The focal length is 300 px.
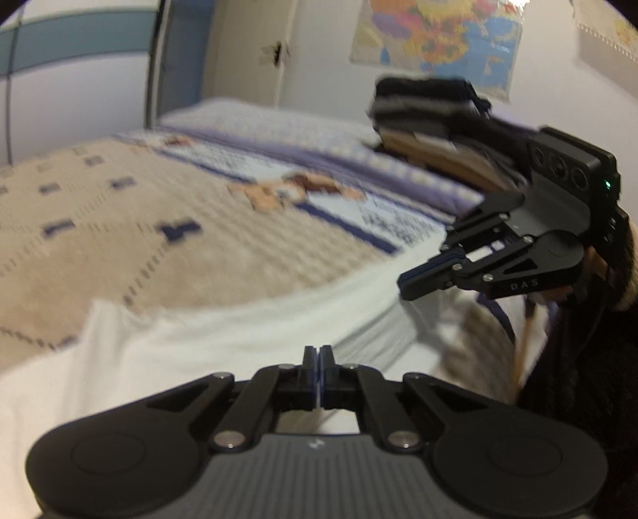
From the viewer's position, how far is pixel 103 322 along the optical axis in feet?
0.55

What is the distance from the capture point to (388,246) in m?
0.39

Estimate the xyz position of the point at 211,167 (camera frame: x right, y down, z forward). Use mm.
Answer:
(-234, -252, 603)

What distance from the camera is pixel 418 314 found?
26.0cm

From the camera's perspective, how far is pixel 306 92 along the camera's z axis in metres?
1.77

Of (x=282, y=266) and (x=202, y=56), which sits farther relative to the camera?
(x=202, y=56)

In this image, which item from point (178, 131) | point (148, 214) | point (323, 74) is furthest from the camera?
point (323, 74)

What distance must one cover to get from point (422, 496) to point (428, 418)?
0.03 metres

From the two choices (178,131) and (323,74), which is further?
(323,74)

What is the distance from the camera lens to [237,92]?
6.445 ft

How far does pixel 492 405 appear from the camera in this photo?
2.65 inches

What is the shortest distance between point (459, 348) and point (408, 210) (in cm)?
33.9

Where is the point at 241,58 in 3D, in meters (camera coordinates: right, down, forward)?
(-0.586, -1.740, 1.805)

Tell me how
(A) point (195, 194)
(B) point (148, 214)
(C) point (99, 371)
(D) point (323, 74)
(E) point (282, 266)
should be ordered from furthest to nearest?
(D) point (323, 74)
(A) point (195, 194)
(B) point (148, 214)
(E) point (282, 266)
(C) point (99, 371)

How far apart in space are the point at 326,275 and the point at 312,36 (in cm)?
208.9

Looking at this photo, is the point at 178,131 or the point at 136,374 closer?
the point at 136,374

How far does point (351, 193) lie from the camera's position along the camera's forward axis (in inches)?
21.28

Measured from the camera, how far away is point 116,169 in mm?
561

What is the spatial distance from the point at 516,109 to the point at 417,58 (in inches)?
25.02

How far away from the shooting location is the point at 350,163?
0.63 m

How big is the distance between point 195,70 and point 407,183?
307.5 centimetres

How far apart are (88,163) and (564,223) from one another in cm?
98.3

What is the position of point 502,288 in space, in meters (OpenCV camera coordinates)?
(0.131, 0.005, 0.181)
